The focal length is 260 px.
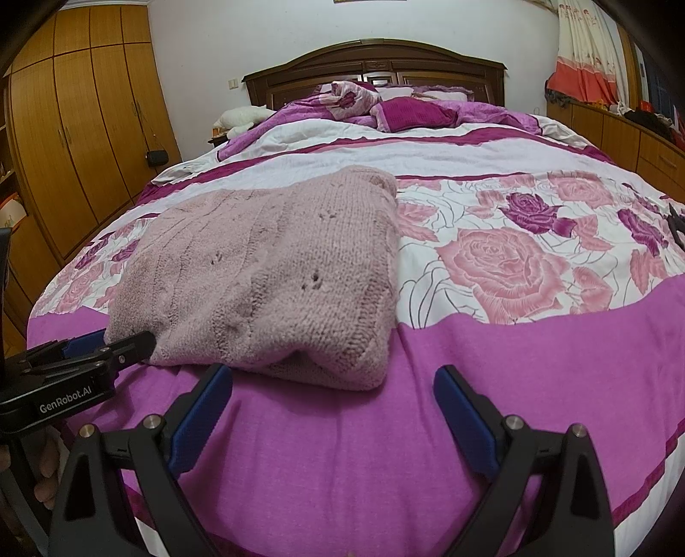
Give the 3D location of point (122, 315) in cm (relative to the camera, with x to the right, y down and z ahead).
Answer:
(-15.7, 1.7, 15.1)

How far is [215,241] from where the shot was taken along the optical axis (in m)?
0.173

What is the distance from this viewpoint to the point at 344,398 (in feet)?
0.383

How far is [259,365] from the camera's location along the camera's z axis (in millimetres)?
119

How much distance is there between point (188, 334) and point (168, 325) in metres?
0.030

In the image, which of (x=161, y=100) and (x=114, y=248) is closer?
(x=114, y=248)

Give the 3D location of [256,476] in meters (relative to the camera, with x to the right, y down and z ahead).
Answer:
(-0.032, 0.080, 0.091)

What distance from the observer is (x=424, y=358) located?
0.122 metres

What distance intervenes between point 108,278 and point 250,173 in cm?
35.5

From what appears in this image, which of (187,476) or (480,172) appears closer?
(187,476)

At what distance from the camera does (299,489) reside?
8.6 centimetres

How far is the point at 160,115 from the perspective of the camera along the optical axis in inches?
65.55

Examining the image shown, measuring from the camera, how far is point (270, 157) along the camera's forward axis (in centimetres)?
63.6

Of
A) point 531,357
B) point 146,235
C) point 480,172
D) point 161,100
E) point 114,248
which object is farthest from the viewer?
point 161,100

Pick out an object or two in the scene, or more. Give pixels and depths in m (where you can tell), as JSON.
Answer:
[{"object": "crumpled quilt", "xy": [385, 107], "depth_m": 0.669}, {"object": "wooden wardrobe", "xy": [77, 142]}, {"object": "dark wooden headboard", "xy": [373, 64]}, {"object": "folded pink knitted sweater", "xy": [266, 274], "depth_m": 0.120}]

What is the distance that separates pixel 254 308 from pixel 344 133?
2.502 feet

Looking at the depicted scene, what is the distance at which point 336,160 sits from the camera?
0.445 m

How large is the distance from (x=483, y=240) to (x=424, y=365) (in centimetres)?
13.6
